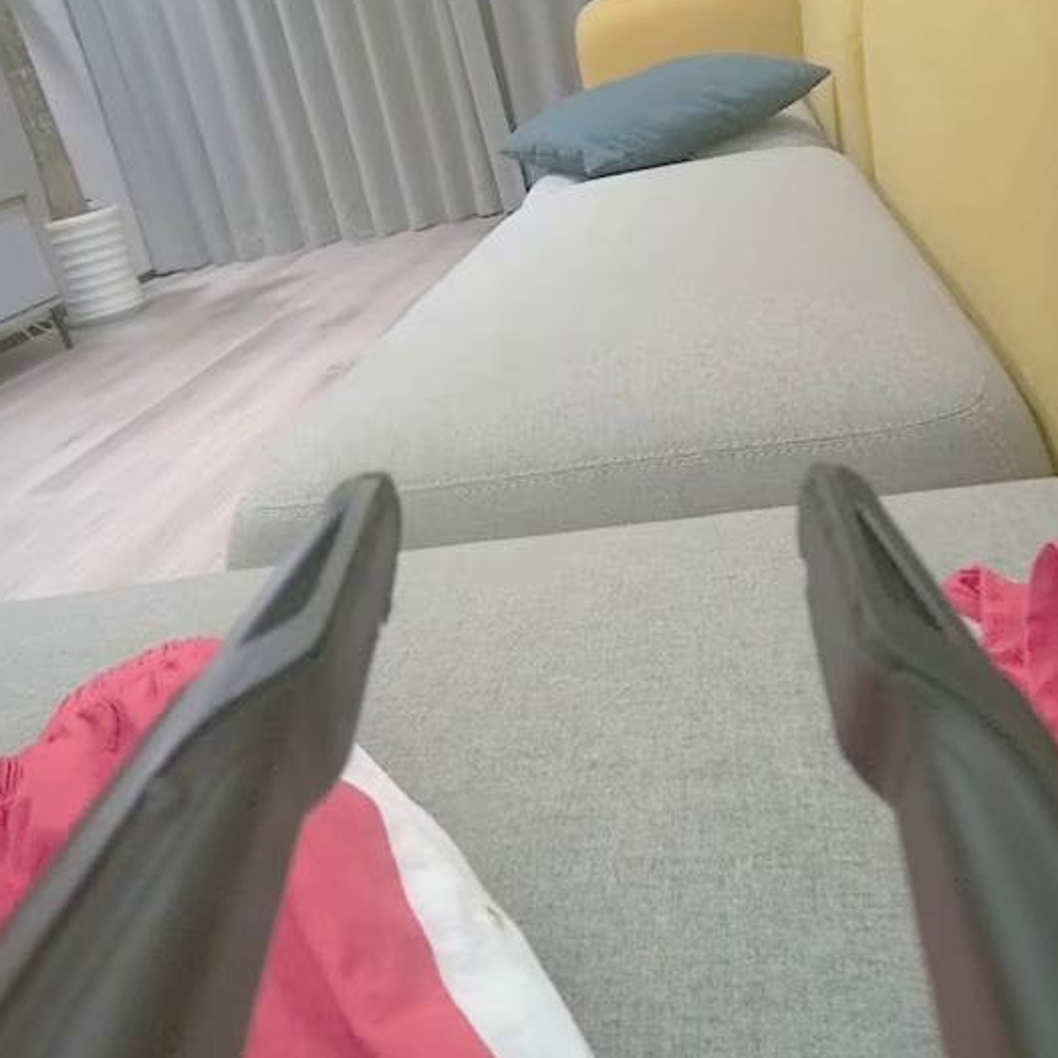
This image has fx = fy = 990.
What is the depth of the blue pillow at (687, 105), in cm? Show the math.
Real size ≈ 52.2 cm
Opposite edges: (525, 163), (806, 63)
Apparent size = √((806 − 525)² + (163 − 63)²) = 298 px
Depth = focal length × real size ÷ apparent size = 990 × 52.2 ÷ 298 = 173.4 cm
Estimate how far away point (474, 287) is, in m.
1.041
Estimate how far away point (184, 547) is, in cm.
148.0
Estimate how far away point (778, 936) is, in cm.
22.8
